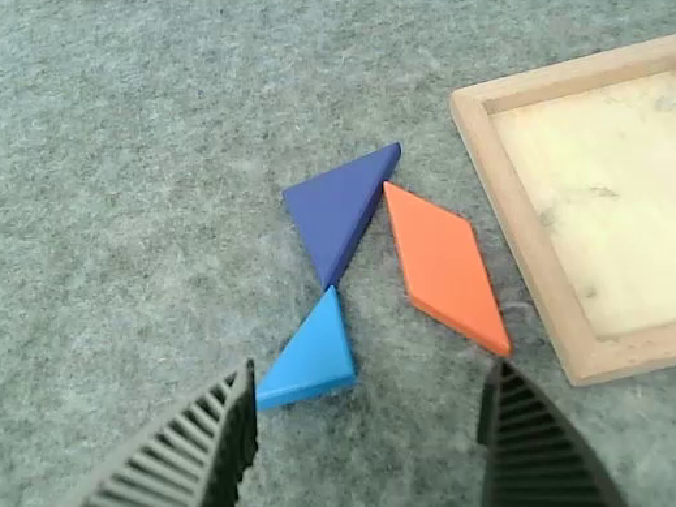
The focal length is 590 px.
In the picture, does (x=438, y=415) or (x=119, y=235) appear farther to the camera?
(x=119, y=235)

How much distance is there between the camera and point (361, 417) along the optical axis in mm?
176

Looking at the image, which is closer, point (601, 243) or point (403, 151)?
point (601, 243)

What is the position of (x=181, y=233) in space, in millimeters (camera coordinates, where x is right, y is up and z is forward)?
(-60, 7, 223)

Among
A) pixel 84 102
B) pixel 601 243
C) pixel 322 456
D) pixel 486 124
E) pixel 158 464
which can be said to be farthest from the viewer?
pixel 84 102

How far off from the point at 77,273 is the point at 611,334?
18.6 cm

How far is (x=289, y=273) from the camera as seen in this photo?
0.21m

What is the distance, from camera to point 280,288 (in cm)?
20.4

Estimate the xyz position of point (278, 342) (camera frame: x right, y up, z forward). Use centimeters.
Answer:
(-2.0, -2.9, 19.3)

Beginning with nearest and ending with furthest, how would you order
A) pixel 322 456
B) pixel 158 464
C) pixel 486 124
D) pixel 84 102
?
1. pixel 158 464
2. pixel 322 456
3. pixel 486 124
4. pixel 84 102

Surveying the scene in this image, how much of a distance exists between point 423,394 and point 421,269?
4.0 centimetres

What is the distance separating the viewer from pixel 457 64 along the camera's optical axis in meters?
0.25

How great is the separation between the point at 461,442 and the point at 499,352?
1.17 inches

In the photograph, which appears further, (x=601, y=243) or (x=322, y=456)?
(x=601, y=243)

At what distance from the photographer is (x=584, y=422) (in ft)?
0.55

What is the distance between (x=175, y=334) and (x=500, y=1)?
19.8 cm

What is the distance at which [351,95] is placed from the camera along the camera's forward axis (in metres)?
0.25

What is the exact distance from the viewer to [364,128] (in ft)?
0.78

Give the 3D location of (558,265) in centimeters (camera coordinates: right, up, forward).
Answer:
(7.0, -0.4, 19.0)

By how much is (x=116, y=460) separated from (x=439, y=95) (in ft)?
0.64

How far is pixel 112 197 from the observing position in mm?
239

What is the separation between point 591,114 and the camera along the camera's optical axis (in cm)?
22.4

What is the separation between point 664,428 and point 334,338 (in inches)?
3.76
